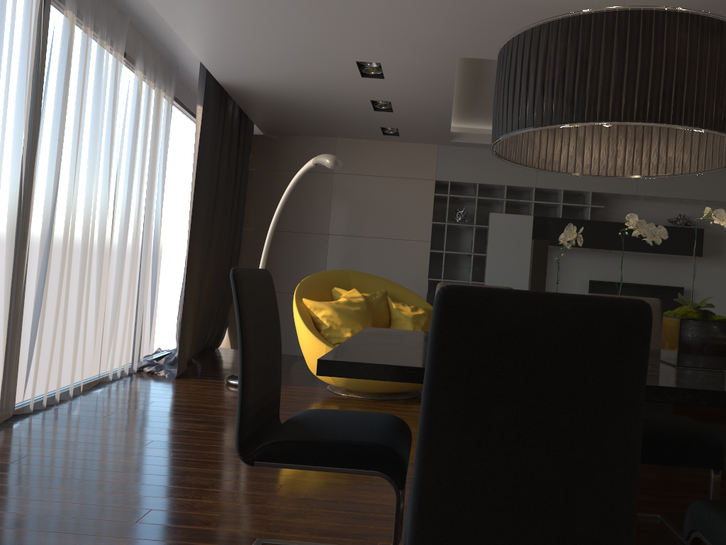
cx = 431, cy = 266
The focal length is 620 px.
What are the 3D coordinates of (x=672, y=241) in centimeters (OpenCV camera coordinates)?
(271, -28, 701)

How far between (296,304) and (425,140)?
2.75 metres

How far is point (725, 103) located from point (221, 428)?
318cm

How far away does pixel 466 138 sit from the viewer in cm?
684

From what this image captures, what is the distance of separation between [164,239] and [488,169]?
3473mm

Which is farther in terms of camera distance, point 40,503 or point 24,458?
point 24,458

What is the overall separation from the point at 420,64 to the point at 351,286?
2.13m

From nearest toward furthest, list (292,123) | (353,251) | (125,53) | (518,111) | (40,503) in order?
(518,111)
(40,503)
(125,53)
(292,123)
(353,251)

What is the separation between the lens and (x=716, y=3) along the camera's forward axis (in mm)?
3219

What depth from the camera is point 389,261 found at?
7.03m

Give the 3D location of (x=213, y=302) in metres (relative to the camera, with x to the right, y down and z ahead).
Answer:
(-2.23, 0.37, 6.39)

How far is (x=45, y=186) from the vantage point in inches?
143

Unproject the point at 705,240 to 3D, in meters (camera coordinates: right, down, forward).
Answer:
(3.24, -0.30, 7.39)

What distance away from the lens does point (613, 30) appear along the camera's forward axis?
1.63m

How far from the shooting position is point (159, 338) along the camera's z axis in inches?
236

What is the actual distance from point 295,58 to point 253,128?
9.54ft

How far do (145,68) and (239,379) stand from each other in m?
4.10

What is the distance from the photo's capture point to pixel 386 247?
7037mm

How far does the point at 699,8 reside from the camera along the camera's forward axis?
10.8 feet

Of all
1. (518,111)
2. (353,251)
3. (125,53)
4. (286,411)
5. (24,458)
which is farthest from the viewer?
(353,251)

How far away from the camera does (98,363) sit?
454 centimetres

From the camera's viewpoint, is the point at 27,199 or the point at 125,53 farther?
the point at 125,53

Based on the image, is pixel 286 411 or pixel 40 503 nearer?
pixel 40 503
